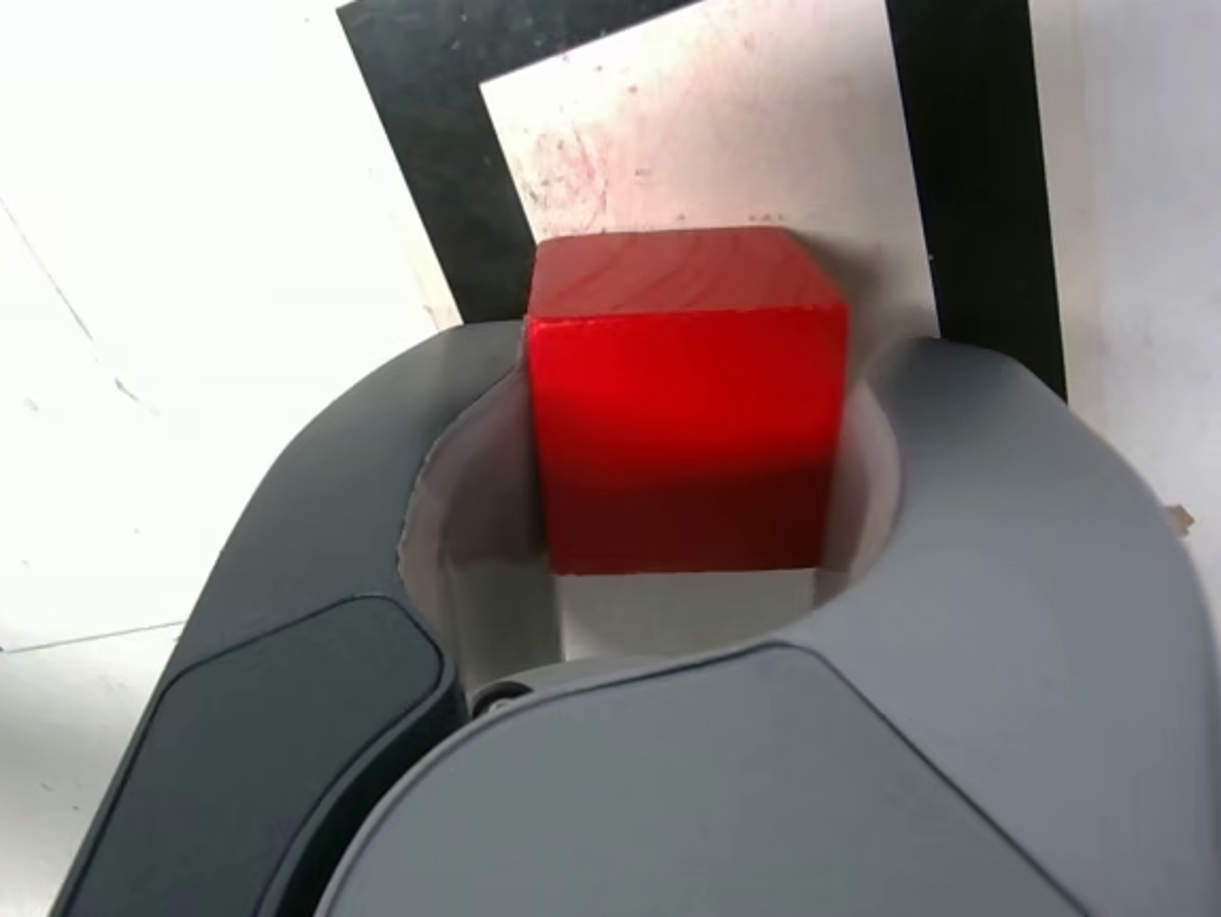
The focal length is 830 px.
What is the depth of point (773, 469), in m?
0.107
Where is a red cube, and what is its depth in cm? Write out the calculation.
Pixel: (683, 352)
Edges: (534, 406), (843, 395)
Apparent size = √((843 − 534)² + (406 − 395)²) = 309 px
Physical size ≈ 3.9 cm
Distance from the camera = focal length × physical size ÷ apparent size = 830 × 3.9 ÷ 309 = 10.5 cm
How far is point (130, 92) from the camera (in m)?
0.144
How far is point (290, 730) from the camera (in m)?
0.064
